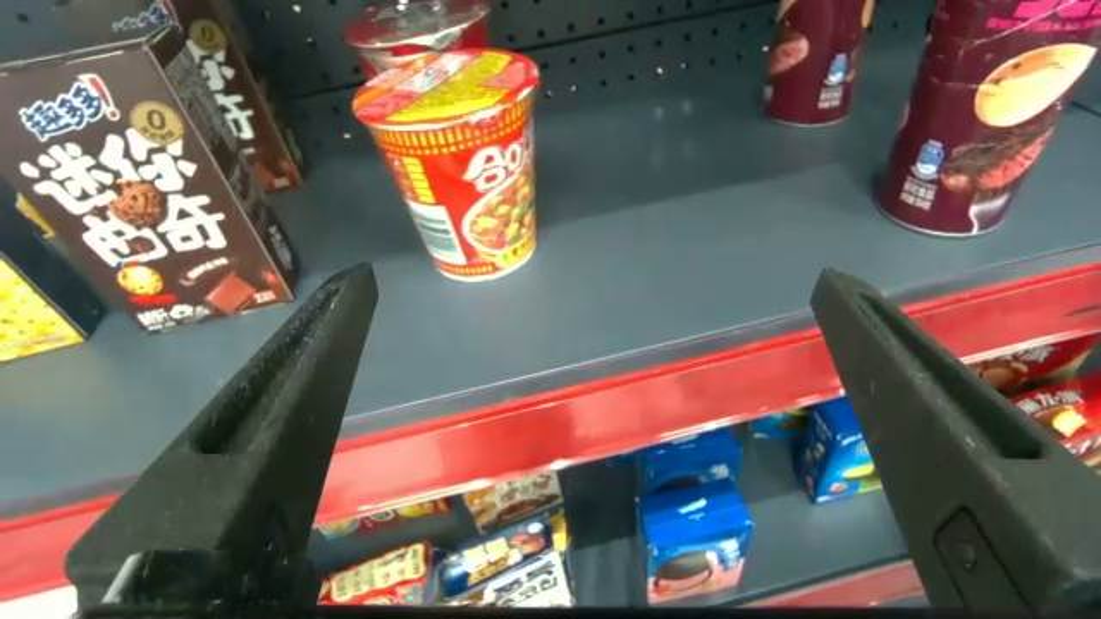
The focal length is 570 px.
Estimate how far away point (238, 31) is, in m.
0.375
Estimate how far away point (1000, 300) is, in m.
0.298
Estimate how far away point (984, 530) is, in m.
0.075
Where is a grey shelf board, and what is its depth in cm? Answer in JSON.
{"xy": [706, 203], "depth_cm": 37.2}
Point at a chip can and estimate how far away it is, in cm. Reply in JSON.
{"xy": [444, 109], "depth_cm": 26.5}
